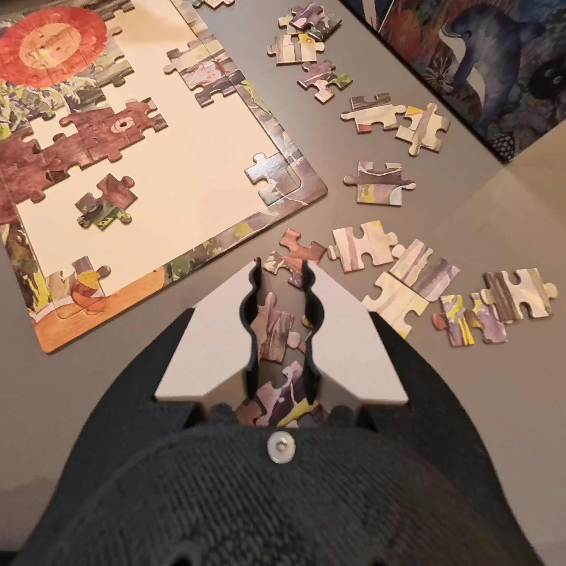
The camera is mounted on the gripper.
camera depth of the puzzle tray seen at x=294, y=196 (cm):
17.2
camera-to-point x=273, y=139 distance (cm):
18.3
point x=172, y=11 to point x=284, y=562 depth separation (cm):
18.0
